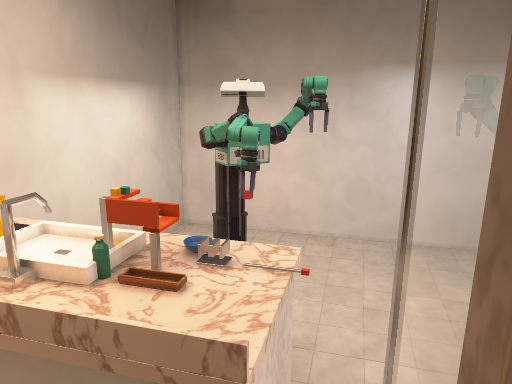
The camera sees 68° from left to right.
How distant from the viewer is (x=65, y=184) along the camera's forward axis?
2804mm

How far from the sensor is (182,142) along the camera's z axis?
4.573 m

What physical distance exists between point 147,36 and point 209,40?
0.751 m

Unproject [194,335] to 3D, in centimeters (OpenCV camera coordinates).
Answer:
(-14.0, 32.8, 86.2)

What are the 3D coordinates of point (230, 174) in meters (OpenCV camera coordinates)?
(-0.143, -0.098, 2.120)

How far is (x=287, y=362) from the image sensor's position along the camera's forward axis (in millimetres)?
1607

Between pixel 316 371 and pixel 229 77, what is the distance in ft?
10.409

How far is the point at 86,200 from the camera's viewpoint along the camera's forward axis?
3036mm

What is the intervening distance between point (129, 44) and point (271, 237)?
245.5cm

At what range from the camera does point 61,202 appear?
277.8 cm

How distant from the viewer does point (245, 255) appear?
1560mm

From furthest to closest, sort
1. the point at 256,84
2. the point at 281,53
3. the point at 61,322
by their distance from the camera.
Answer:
the point at 281,53
the point at 256,84
the point at 61,322

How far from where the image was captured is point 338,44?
3872 millimetres

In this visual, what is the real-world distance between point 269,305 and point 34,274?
33.26 inches

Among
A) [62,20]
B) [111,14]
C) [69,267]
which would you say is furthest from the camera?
[111,14]

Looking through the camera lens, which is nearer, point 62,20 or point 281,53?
point 62,20

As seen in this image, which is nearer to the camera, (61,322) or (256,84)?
(61,322)

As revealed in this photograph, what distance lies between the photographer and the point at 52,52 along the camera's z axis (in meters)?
2.602

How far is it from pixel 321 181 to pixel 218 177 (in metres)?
2.328

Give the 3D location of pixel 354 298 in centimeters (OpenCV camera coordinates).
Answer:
(78.3, 84.6, 300.0)

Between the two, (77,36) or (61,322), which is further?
(77,36)

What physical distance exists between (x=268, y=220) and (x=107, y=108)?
86.16 inches

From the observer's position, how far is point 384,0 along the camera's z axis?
12.058 ft
